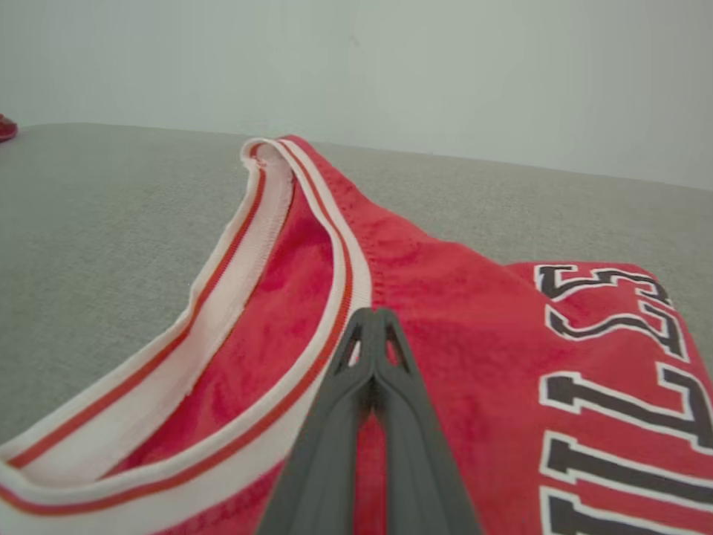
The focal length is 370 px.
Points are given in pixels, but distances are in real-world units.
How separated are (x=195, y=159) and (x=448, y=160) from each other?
0.240 meters

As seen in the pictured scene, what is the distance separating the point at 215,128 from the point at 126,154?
1.462 feet

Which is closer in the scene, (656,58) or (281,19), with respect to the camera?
(656,58)

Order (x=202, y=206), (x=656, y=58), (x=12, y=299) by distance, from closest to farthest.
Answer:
(x=12, y=299) < (x=202, y=206) < (x=656, y=58)

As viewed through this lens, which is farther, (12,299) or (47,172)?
(47,172)

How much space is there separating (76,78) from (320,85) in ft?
1.957

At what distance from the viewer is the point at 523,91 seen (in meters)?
0.533

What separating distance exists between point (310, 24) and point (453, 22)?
0.224m

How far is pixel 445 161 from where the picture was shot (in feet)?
1.162

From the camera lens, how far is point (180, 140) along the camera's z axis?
0.402m

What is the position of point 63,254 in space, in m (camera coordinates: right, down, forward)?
(-0.182, -0.008, 0.232)

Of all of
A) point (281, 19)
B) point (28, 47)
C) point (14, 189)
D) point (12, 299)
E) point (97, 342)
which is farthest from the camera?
point (28, 47)

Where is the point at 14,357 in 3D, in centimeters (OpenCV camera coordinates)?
(-16.6, 4.3, 18.0)

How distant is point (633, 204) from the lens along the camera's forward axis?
0.913 feet

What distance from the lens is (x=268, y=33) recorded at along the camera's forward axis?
23.87 inches

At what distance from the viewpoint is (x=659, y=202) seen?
28.4cm

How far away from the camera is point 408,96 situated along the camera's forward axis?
59.5 cm

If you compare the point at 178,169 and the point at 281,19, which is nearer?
the point at 178,169

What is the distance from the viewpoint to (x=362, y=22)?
54.9cm

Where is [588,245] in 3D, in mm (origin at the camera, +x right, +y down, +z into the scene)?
(151, -14, 228)

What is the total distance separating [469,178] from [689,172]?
0.467m

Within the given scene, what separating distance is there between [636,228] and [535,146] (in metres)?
0.382

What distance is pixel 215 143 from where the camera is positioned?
0.386m
